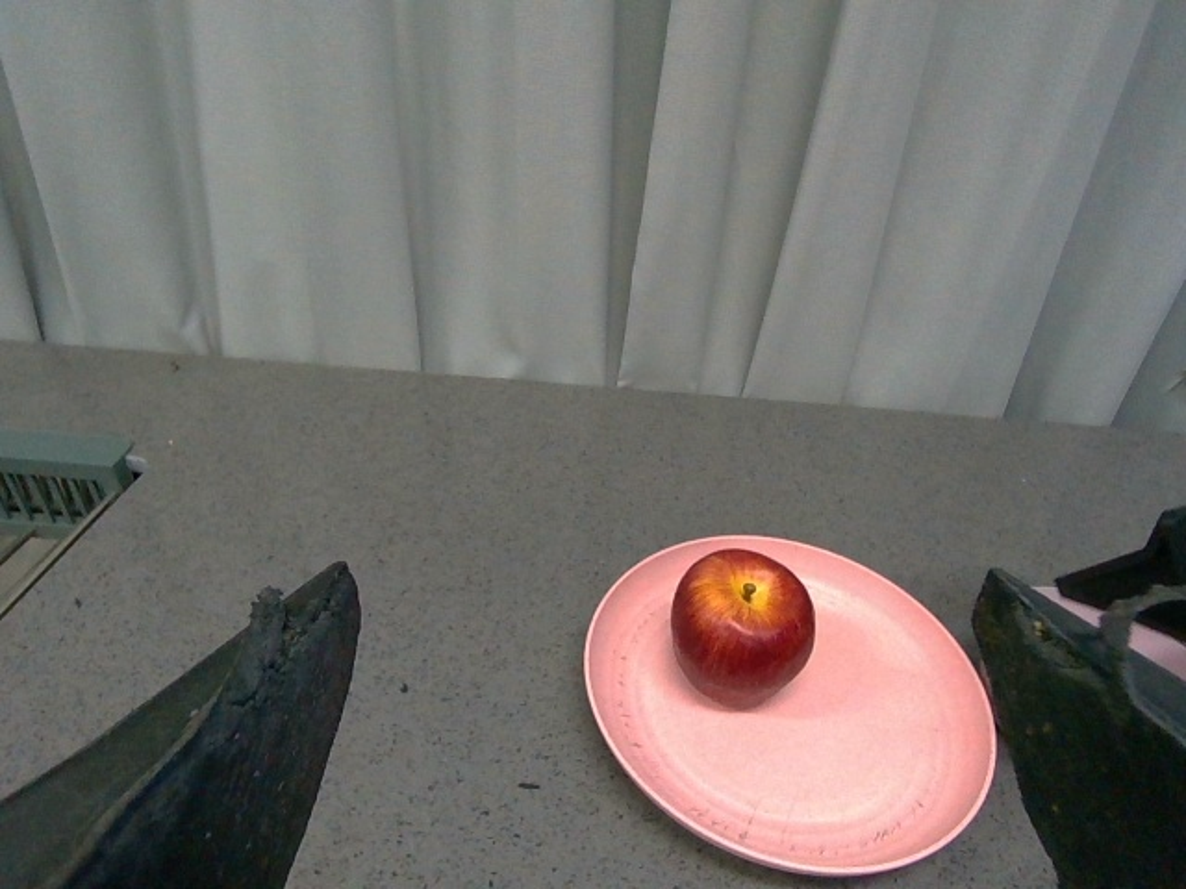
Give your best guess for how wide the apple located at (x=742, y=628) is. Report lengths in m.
0.080 m
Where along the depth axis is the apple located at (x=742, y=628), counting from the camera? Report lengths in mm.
385 mm
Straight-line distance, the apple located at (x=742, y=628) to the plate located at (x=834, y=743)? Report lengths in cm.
9.1 cm
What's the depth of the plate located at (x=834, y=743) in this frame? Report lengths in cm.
40.6 cm
